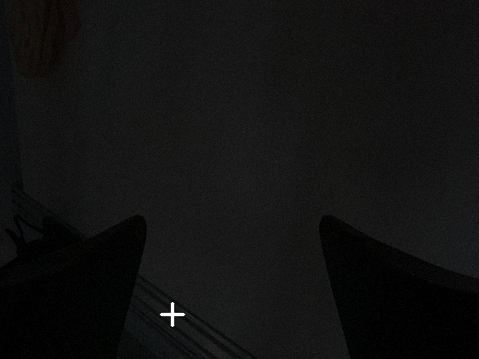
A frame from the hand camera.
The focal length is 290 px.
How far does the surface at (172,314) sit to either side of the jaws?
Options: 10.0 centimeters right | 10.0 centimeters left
10.0 centimeters left

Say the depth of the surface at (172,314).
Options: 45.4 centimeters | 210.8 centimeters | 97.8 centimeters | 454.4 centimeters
45.4 centimeters

